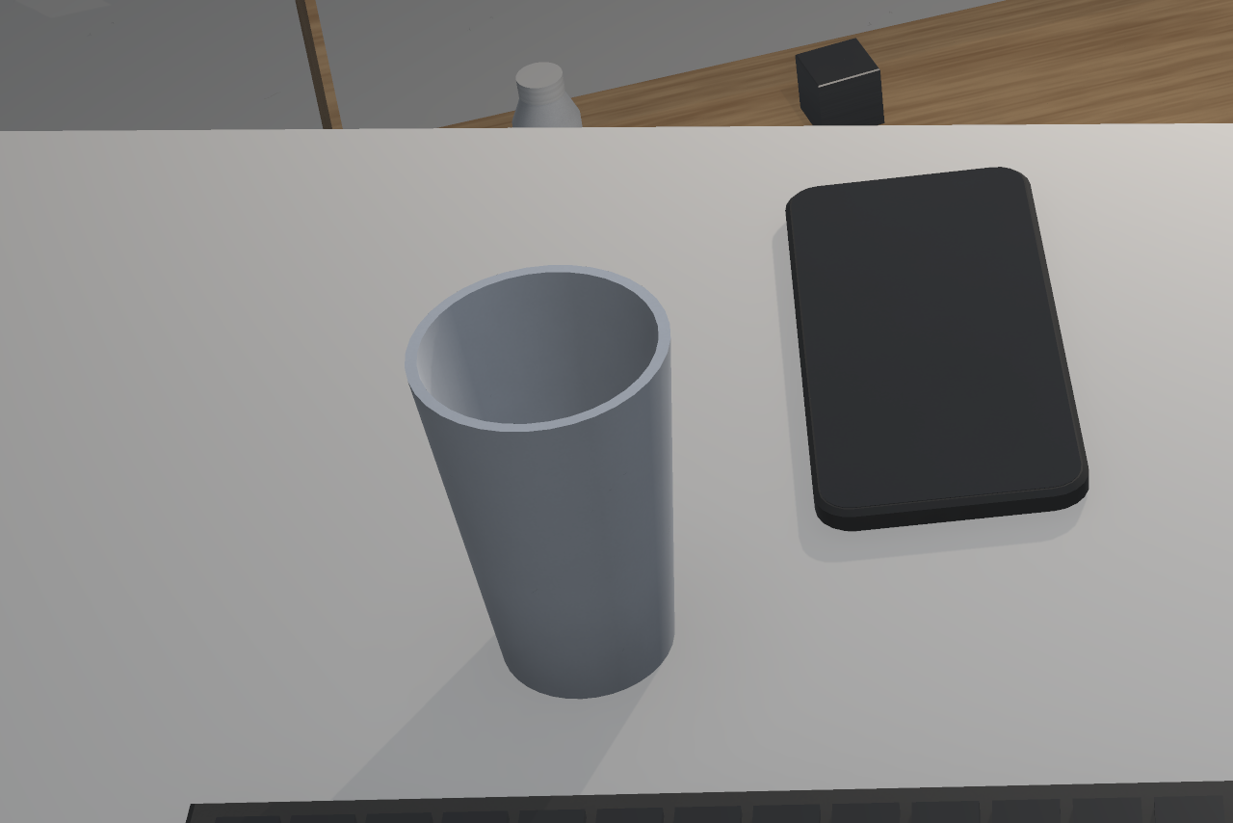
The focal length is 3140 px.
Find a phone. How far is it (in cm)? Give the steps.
Pixel: (931, 352)
Edge pixels: (800, 361), (1061, 335)
Apparent size = sqrt((1061 - 800)^2 + (361 - 335)^2) = 262 px
Actual size ≈ 7.4 cm
Distance = focal length * actual size / apparent size = 3140 * 7.4 / 262 = 88.7 cm
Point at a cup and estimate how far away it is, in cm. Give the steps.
Pixel: (563, 483)
Edge pixels: (536, 266), (542, 693)
Apparent size = sqrt((542 - 536)^2 + (693 - 266)^2) = 427 px
Actual size ≈ 11.2 cm
Distance = focal length * actual size / apparent size = 3140 * 11.2 / 427 = 82.4 cm
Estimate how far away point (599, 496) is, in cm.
76.6
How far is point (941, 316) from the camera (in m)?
0.908
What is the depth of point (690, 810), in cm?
75.7
